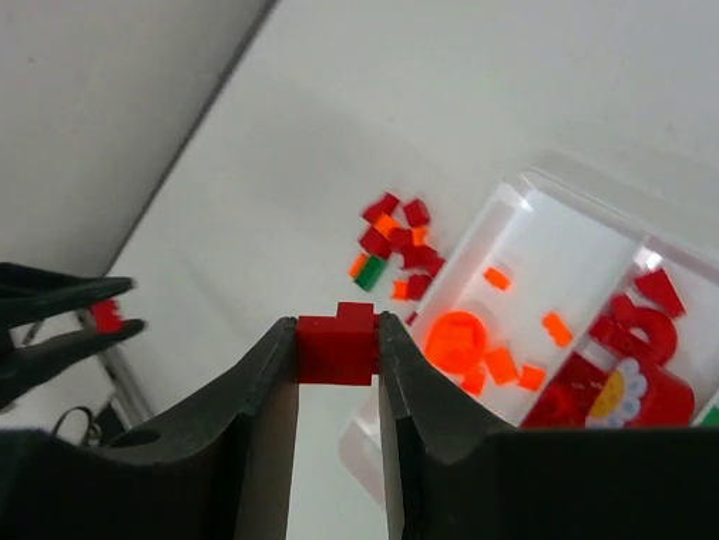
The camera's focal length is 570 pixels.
What's the depth to the spot at pixel [148, 307]?
A) 67 cm B) 95 cm C) 47 cm D) 134 cm
A)
Depth of the spot at pixel [430, 60] from the viewer?
A) 91 cm B) 29 cm C) 51 cm
C)
How far away from the viewer does the spot at pixel [127, 418] sit?
A) 64 cm B) 33 cm C) 124 cm
A)
how far the spot at pixel [328, 111] from the spot at pixel [376, 475]
A) 19 cm B) 35 cm
B)
